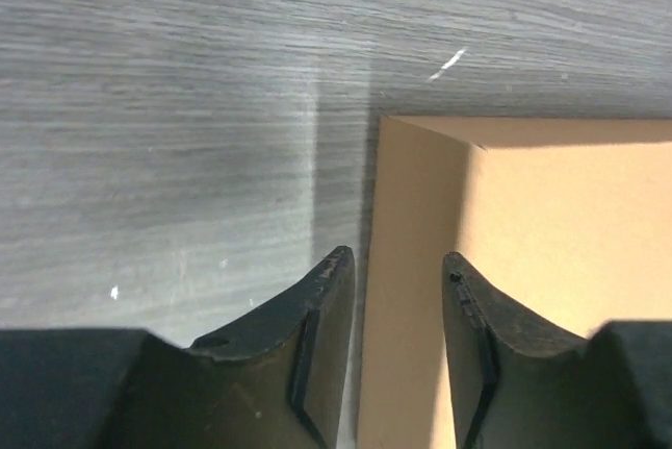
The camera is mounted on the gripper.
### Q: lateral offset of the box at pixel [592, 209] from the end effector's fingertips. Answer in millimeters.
84 mm to the right

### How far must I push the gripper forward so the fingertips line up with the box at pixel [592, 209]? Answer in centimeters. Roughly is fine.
4 cm

